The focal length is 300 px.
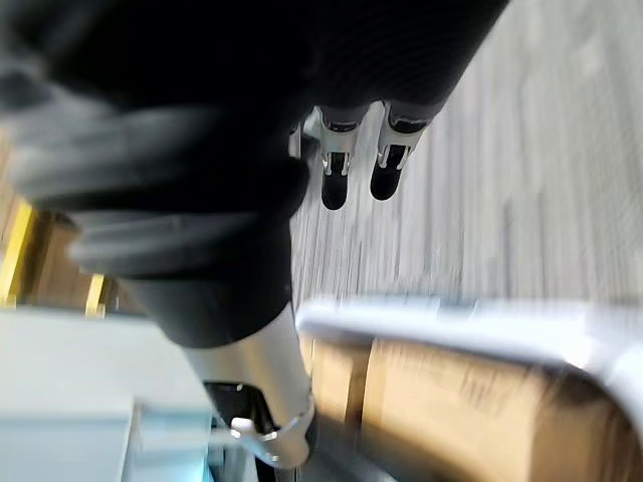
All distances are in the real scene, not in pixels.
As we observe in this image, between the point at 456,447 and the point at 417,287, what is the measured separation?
720 millimetres

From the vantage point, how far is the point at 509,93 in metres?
0.72

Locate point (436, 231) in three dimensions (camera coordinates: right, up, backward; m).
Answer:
(0.344, 0.055, -0.853)

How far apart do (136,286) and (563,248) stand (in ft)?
2.29

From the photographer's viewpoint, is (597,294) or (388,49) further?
(597,294)

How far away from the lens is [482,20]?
69mm

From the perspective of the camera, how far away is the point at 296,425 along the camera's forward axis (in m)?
0.11

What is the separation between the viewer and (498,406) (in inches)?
6.99

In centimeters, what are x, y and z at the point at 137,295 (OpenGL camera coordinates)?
(-3.8, -1.0, -6.5)

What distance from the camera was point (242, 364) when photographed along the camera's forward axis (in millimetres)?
80

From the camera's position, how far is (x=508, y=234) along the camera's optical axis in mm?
659

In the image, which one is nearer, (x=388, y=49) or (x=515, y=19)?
(x=388, y=49)

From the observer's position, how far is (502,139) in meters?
0.72

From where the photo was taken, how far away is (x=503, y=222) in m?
0.68

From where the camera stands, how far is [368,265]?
3.697ft

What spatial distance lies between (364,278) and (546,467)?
982 millimetres

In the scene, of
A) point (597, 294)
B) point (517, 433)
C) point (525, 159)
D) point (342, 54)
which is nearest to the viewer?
point (342, 54)

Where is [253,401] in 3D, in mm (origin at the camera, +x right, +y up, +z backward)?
(-18, -44, -88)

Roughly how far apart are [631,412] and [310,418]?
197 millimetres

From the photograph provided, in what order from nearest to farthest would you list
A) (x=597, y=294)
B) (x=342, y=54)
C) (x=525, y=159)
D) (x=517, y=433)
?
(x=342, y=54)
(x=517, y=433)
(x=597, y=294)
(x=525, y=159)

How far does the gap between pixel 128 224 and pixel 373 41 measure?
0.06 metres

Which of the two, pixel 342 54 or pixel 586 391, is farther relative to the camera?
pixel 586 391

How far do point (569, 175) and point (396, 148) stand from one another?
63.1 centimetres
